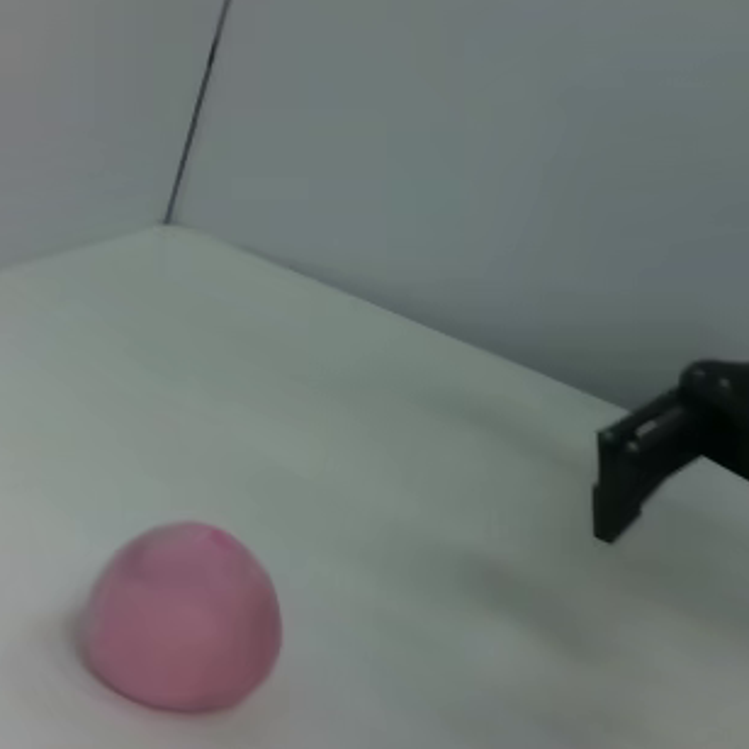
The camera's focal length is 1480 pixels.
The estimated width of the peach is 62 millimeters.
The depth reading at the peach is 453 millimeters.
